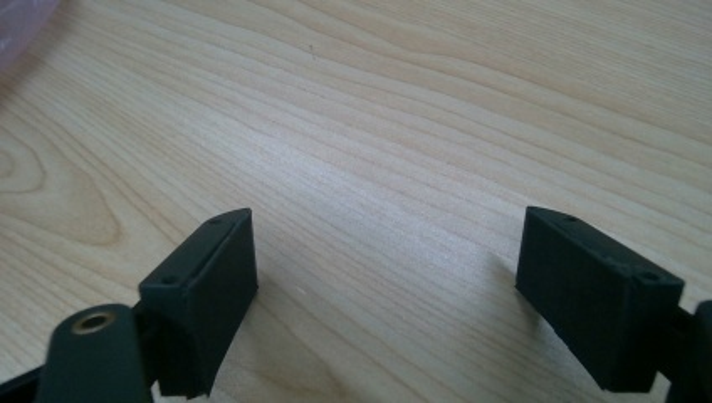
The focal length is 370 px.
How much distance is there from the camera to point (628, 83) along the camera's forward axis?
14.5 centimetres

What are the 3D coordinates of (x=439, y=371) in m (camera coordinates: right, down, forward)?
(0.022, 0.044, 0.094)

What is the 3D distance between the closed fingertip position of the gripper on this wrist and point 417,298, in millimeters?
24

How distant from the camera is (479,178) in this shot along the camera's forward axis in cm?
12.3

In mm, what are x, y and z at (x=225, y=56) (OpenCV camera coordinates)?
(-55, -61, 153)

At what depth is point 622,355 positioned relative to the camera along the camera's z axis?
0.203 feet

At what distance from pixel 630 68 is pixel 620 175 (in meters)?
0.058

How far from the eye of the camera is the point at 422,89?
143mm

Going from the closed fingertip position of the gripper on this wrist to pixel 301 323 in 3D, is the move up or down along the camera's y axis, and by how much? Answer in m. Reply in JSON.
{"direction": "down", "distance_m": 0.027}

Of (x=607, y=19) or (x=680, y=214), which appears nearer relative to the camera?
(x=680, y=214)

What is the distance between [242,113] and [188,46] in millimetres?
49

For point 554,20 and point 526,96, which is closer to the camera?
point 526,96

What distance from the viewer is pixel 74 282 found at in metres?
0.105

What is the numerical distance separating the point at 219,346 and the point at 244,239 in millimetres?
23

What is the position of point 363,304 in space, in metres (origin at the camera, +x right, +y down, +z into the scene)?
(0.002, 0.029, 0.102)

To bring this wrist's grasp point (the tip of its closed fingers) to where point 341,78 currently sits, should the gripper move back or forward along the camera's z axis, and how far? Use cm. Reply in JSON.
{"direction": "forward", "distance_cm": 3.4}

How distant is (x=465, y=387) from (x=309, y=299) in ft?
0.153

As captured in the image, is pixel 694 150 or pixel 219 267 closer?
pixel 219 267

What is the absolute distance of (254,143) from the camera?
130 mm

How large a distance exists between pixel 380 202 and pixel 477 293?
1.57 inches

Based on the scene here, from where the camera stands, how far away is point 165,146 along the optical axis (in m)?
0.129

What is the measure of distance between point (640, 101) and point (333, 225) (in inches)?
5.06

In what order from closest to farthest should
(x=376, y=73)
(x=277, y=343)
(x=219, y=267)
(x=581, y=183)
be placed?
(x=219, y=267), (x=277, y=343), (x=581, y=183), (x=376, y=73)

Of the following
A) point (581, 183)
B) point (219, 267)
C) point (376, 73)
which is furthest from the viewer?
point (376, 73)

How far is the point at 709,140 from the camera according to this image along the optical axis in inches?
5.14

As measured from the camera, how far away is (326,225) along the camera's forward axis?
0.114 meters

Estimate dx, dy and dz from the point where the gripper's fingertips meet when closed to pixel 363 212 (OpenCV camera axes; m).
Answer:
(-0.006, -0.003, 0.004)
